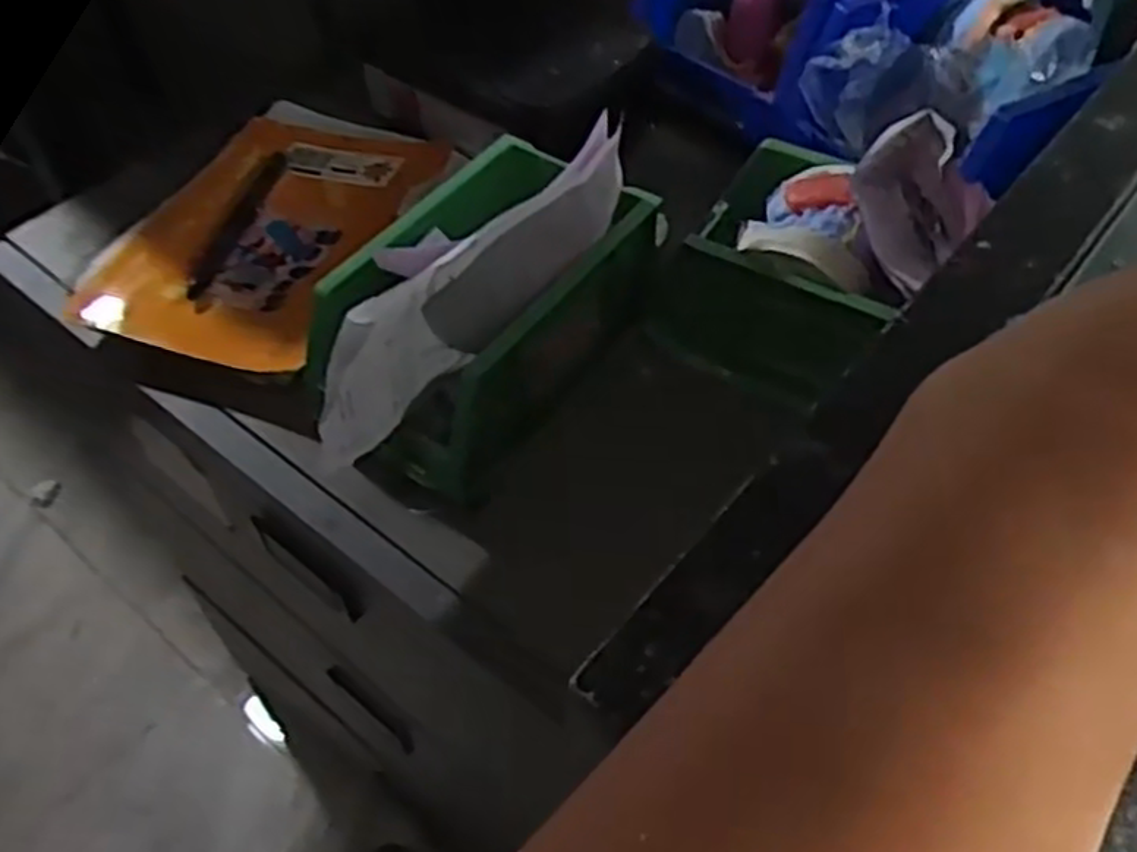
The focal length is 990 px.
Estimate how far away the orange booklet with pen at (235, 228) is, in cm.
59.5
